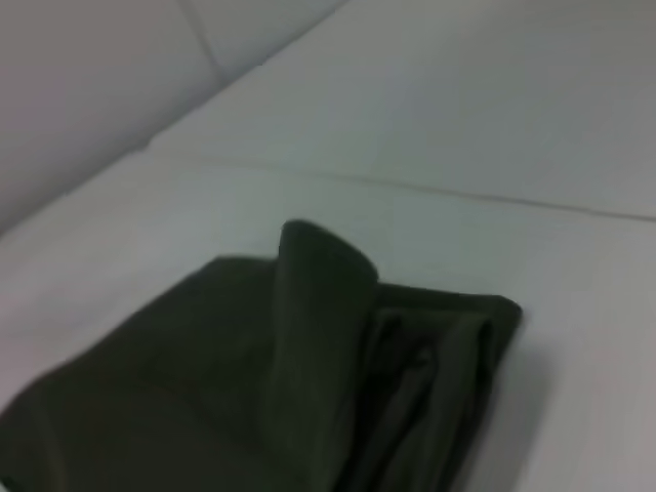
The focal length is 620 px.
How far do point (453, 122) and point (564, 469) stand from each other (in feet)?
1.289

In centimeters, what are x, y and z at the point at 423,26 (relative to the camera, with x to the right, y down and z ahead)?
(12.7, -31.2, 87.7)

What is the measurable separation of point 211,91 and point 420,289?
0.683 meters

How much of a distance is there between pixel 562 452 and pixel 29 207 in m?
0.768

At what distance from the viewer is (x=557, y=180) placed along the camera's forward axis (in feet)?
1.555

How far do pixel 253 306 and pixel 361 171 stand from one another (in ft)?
0.645

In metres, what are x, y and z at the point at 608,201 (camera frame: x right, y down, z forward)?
(0.191, -0.033, 0.435)

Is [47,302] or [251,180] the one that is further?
[251,180]

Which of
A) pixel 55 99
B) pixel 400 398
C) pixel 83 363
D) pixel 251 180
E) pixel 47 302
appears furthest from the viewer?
pixel 55 99

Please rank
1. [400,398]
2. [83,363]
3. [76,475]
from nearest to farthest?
[400,398]
[76,475]
[83,363]

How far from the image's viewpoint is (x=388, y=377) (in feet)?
1.121

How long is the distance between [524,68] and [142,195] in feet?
1.445

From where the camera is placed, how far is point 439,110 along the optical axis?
0.641 meters

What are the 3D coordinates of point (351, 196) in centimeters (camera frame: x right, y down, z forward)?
(1.6, -4.7, 55.6)

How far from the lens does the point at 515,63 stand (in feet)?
2.214

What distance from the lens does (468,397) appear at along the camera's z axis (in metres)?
0.325

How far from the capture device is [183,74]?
938mm

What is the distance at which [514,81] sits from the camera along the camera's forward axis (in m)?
0.640

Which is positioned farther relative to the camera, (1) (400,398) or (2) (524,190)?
(2) (524,190)

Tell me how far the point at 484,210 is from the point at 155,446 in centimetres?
28.4

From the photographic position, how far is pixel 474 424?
321 mm

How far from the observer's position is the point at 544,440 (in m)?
0.302

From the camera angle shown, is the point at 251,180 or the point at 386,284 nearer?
the point at 386,284
